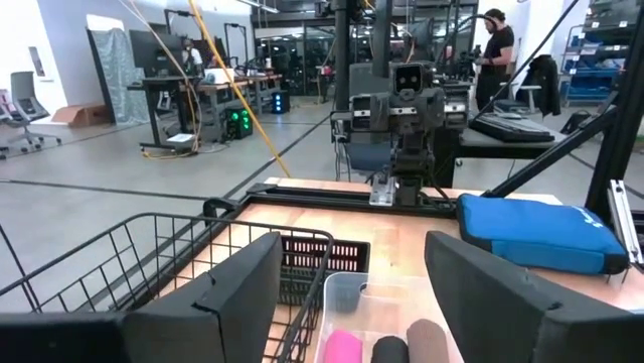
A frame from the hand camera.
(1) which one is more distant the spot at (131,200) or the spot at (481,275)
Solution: spot at (131,200)
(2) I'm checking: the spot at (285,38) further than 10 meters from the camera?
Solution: No
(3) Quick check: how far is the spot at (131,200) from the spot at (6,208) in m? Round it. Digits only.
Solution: 0.98
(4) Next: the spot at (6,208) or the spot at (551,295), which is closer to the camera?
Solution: spot at (551,295)
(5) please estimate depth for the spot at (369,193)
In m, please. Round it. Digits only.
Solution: 0.79
